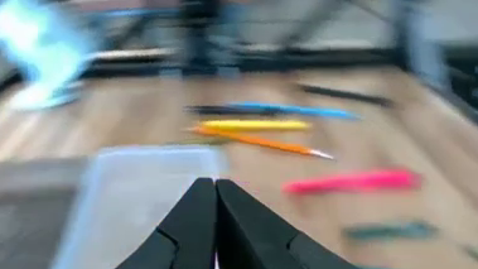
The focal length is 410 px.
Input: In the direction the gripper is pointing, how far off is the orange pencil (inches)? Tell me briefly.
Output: The orange pencil: 14.4 in.
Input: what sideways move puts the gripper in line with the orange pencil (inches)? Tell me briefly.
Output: 4.7 in to the right, approximately.
